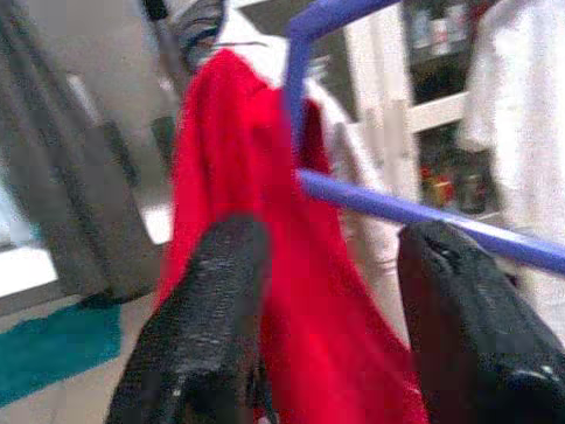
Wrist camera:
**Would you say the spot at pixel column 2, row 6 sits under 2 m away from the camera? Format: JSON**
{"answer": true}

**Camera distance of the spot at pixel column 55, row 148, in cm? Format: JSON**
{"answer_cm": 116.0}

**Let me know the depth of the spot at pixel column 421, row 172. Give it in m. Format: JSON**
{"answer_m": 1.162}

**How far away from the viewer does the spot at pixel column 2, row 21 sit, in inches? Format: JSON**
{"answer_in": 41.4}

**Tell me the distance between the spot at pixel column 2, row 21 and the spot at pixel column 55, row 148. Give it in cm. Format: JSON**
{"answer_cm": 29.9}

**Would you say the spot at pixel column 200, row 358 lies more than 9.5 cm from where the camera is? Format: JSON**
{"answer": false}

